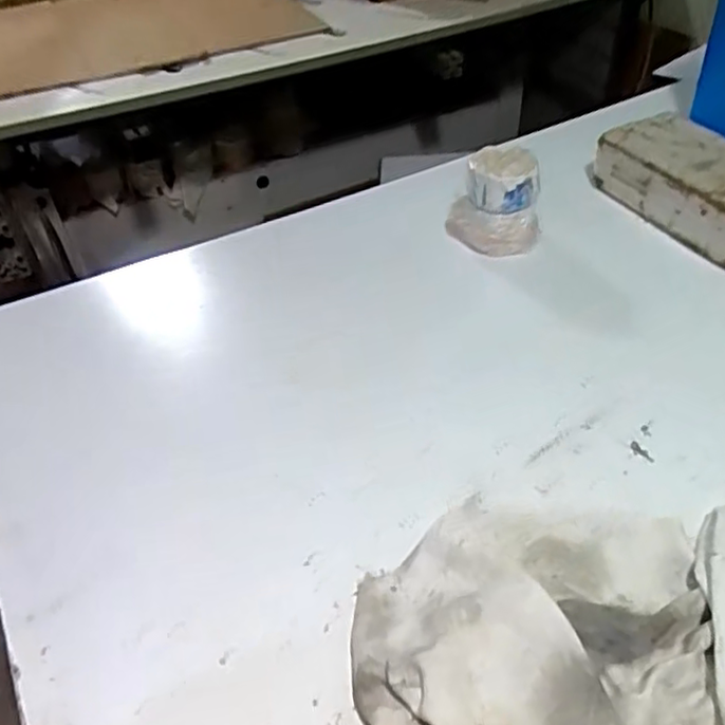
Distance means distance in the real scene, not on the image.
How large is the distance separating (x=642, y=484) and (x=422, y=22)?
99.3 centimetres

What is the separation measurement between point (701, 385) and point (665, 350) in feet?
0.16

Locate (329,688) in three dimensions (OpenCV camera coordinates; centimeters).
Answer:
(-2.0, 19.2, 40.4)

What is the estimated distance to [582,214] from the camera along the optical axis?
2.412 ft

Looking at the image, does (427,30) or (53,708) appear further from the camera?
(427,30)

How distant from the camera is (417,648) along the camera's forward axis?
395 mm

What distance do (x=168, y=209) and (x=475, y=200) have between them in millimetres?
1242

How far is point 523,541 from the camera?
1.526 feet

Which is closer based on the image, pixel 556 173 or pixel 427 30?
pixel 556 173

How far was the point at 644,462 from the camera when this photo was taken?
20.22 inches

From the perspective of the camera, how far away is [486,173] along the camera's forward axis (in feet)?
2.10

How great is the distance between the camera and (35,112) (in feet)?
3.68

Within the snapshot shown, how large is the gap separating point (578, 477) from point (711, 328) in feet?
0.71

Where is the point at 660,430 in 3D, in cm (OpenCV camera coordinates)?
(23.1, 5.3, 53.4)

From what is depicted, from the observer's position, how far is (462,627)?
40.1cm

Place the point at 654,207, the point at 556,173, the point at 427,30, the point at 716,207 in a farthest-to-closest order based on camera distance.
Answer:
the point at 427,30 → the point at 556,173 → the point at 654,207 → the point at 716,207

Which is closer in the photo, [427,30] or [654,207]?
[654,207]

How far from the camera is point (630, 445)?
1.716 feet

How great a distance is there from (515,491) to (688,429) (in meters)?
0.15

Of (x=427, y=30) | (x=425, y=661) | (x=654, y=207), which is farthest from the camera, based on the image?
(x=427, y=30)

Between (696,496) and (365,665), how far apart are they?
0.26m

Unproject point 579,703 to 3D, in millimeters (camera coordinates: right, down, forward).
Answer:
(115, 181, 360)

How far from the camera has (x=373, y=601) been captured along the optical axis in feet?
1.44
